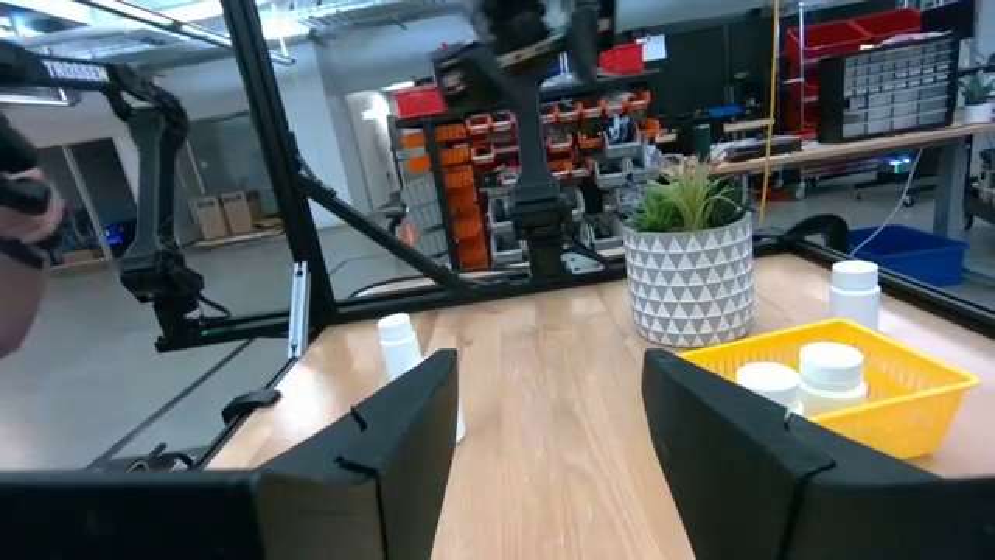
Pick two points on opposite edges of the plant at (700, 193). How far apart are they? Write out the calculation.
True size ≈ 9.6 cm
Edges: (644, 197), (740, 191)
Apparent size = √((740 − 644)² + (197 − 191)²) = 96 px
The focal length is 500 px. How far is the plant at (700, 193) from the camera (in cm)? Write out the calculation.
Distance from the camera = focal length × true size / apparent size = 500 × 9.6 / 96 = 50.0 cm
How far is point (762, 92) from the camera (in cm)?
411.6
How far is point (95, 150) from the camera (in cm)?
464.3
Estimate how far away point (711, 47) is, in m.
4.024
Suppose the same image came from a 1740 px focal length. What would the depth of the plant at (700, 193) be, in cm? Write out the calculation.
Distance from the camera = focal length × true size / apparent size = 1740 × 9.6 / 96 = 174.0 cm
